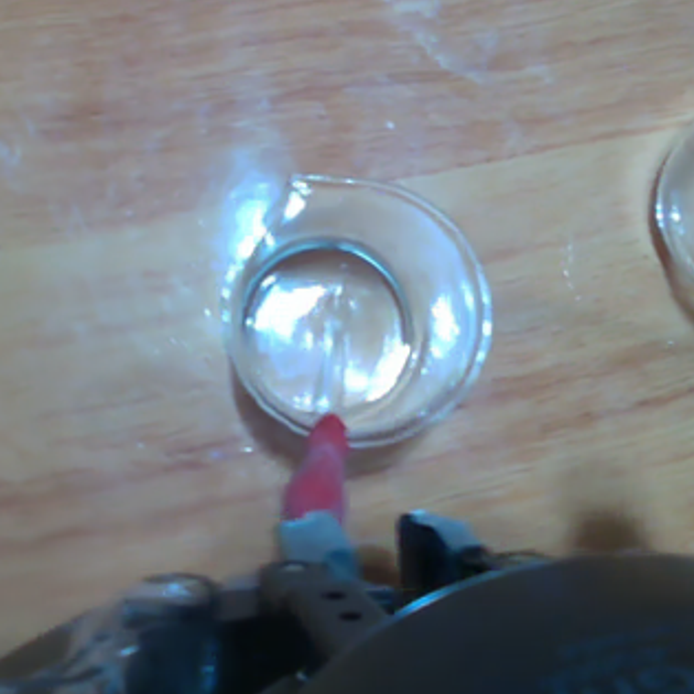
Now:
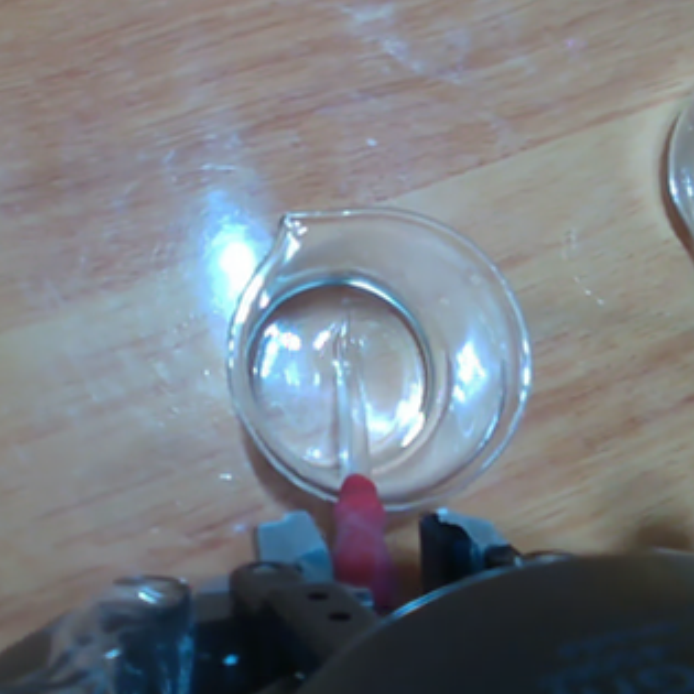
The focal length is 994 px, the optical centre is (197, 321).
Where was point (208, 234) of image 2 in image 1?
[227, 187]
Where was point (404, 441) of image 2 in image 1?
[374, 396]
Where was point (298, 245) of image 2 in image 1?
[302, 205]
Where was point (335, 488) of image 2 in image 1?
[310, 425]
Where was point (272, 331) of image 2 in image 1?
[271, 283]
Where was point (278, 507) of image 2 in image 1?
[254, 443]
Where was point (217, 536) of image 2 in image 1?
[194, 459]
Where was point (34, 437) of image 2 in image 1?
[42, 345]
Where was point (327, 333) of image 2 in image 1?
[322, 293]
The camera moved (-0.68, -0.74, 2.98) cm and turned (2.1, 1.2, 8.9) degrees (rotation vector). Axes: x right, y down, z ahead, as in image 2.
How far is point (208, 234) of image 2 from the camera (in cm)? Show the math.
In image 1: (227, 187)
Lens distortion: small
Without the rotation = (227, 187) rotated by (-2.1, -1.2, -8.9) degrees = (188, 222)
Shift in x = 188 - 208 = -20 px
Pixels from centre = 188 - 197 = -9 px
Depth = (focal length * move right - pixels from centre * move ahead) / shift = (994 * (-0.68) - (-9) * 2.98) / (-20) = (-675.92 - (-26.82)) / (-20) = -649.1 / (-20) = 32.5 cm
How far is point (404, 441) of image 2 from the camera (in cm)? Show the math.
In image 1: (374, 396)
Lens distortion: small
Without the rotation = (374, 396) rotated by (-2.1, -1.2, -8.9) degrees = (365, 406)
Shift in x = 365 - 404 = -39 px
Pixels from centre = 365 - 197 = 168 px
Depth = (focal length * move right - pixels from centre * move ahead) / shift = (994 * (-0.68) - 168 * 2.98) / (-39) = (-675.92 - 500.64) / (-39) = -1176.56 / (-39) = 30.2 cm
